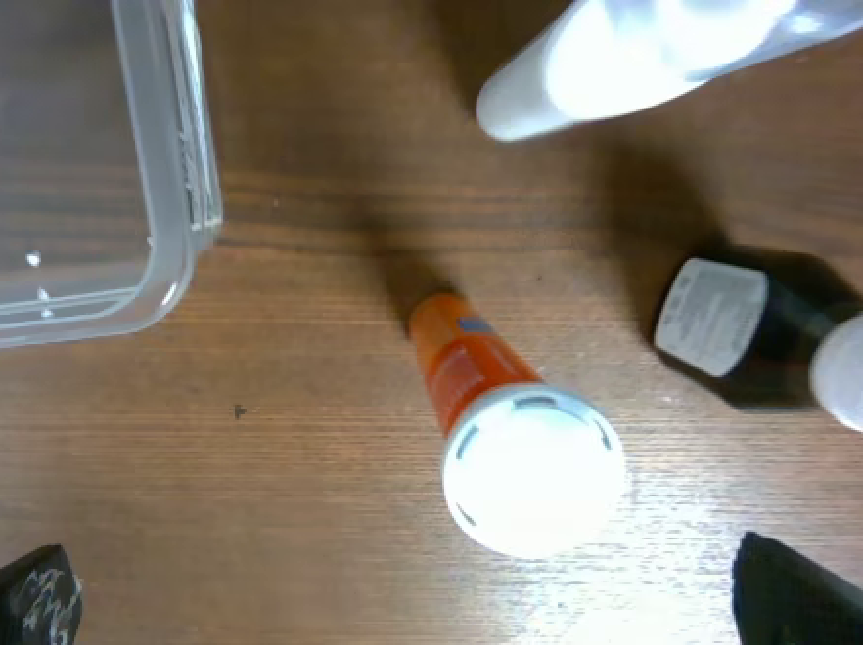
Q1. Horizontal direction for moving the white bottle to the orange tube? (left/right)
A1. left

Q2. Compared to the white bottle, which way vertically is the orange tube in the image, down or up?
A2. down

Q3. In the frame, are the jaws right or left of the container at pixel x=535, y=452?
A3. left

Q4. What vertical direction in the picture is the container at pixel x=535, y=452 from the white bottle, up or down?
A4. down

